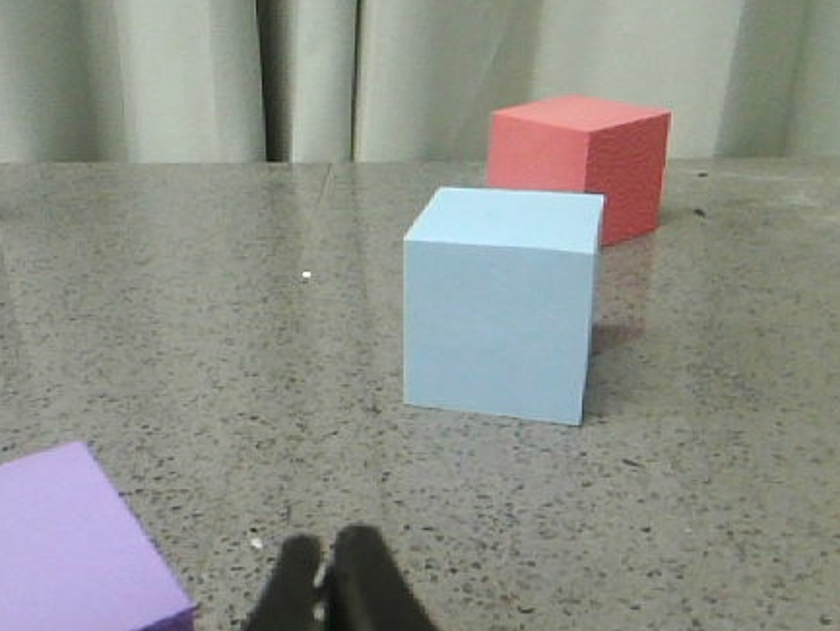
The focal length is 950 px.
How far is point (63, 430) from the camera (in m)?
0.321
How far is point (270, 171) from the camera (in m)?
0.610
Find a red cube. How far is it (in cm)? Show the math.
Pixel: (582, 158)
Opposite edges: (488, 153), (664, 182)
Apparent size = √((664 − 488)² + (182 − 153)²) = 178 px
True size ≈ 8.7 cm
Depth = focal length × true size / apparent size = 950 × 8.7 / 178 = 46.4 cm
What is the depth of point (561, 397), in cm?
31.3
